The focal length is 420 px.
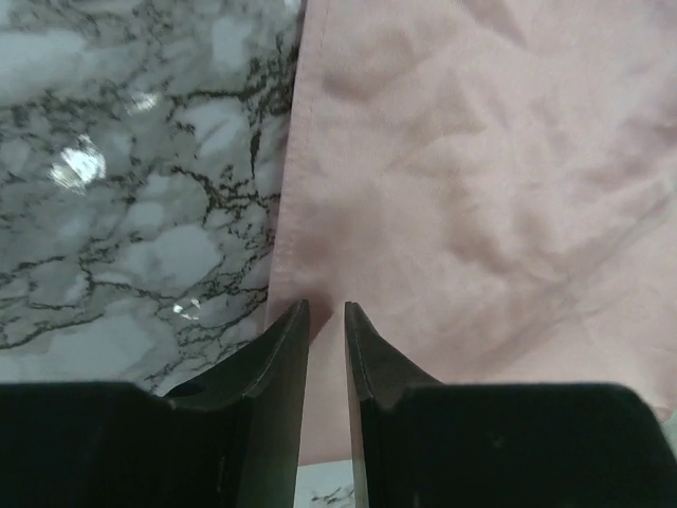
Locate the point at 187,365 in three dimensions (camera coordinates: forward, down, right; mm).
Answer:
(158, 41, -59)

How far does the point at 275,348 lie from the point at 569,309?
172mm

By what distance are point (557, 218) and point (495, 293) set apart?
4.3 cm

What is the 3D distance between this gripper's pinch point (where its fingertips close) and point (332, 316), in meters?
0.021

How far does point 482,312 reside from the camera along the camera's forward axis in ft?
0.628

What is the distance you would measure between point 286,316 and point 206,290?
0.130 feet

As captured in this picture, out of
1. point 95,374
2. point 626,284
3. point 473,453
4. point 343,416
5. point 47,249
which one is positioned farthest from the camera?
point 626,284

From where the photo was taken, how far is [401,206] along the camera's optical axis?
15.8 cm

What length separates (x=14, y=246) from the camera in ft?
0.410

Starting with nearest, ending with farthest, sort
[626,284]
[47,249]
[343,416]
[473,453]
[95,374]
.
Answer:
[473,453] → [47,249] → [95,374] → [343,416] → [626,284]

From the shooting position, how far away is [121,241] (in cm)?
13.3

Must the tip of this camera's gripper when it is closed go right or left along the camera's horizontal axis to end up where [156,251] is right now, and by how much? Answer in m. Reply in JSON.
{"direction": "left", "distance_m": 0.056}

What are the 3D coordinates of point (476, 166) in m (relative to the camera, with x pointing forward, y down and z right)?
(0.161, -0.036, 0.053)

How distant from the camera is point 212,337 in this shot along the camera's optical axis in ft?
0.513

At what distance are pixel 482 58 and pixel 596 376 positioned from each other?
0.190 metres

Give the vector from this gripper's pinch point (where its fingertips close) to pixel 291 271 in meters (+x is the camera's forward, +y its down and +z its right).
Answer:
(0.006, -0.014, -0.012)

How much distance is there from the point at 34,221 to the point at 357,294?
0.112 metres

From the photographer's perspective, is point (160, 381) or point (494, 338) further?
point (494, 338)

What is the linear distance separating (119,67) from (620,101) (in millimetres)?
186

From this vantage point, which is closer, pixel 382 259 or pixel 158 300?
pixel 158 300

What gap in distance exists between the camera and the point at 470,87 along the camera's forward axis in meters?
0.147

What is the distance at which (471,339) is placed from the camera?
7.72 inches

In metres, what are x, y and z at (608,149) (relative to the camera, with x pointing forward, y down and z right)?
(0.177, -0.047, 0.115)

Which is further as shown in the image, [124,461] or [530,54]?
[530,54]

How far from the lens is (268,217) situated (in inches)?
5.70

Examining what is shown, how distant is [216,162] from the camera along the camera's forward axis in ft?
0.435

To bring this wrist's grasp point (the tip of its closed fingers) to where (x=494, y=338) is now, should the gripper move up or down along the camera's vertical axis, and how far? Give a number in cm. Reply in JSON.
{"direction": "down", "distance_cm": 2.0}
